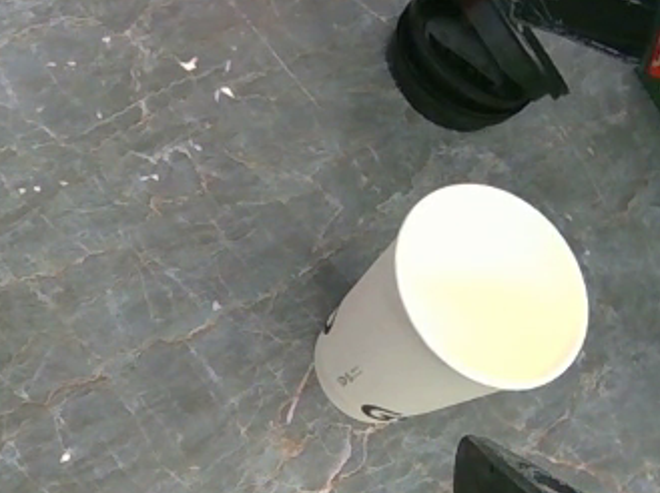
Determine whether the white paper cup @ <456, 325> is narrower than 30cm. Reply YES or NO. YES
